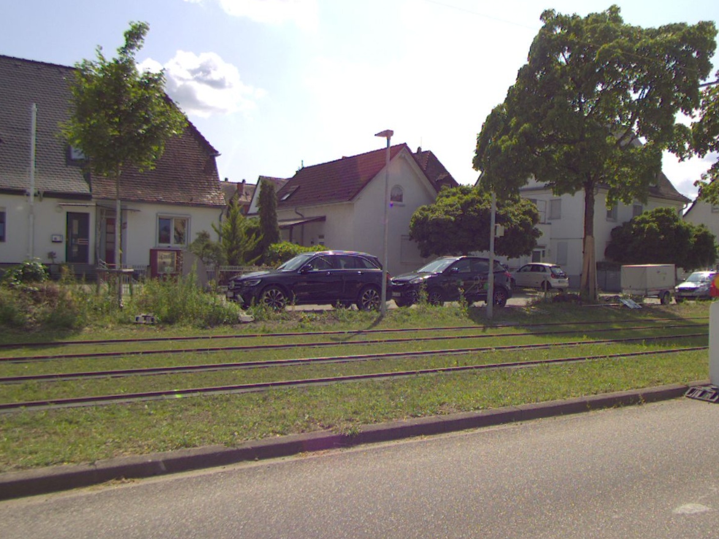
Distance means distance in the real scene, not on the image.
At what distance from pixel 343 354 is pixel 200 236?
14507mm

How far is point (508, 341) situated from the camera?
12.2 m

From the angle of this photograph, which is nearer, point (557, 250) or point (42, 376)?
point (42, 376)

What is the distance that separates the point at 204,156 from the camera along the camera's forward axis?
2995cm

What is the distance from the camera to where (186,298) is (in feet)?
45.0

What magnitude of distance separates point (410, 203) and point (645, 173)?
13.4m

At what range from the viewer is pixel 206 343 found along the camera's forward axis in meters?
11.1

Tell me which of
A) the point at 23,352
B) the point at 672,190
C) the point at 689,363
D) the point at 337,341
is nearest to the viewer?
the point at 689,363

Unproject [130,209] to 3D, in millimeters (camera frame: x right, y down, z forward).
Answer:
(-9868, -2499, 26398)

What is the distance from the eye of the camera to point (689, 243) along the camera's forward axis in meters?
39.7

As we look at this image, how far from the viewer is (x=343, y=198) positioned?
32218mm

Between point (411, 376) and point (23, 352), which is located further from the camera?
point (23, 352)

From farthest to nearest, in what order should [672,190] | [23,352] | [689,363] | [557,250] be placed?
[672,190] → [557,250] → [23,352] → [689,363]

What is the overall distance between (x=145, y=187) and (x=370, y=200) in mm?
11737

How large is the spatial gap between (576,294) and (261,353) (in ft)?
48.4

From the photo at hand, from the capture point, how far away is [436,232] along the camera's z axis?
29.6 metres

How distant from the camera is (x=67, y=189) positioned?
82.5 feet

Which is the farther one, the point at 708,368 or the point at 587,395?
the point at 708,368

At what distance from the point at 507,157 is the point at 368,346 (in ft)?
36.1

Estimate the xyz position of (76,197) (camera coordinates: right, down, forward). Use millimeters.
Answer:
(-11710, -2888, 25391)

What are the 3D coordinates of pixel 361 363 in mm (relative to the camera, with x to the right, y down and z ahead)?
(39, 1419, 9446)

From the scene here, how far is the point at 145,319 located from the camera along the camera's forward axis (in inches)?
504

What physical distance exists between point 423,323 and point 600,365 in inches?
244
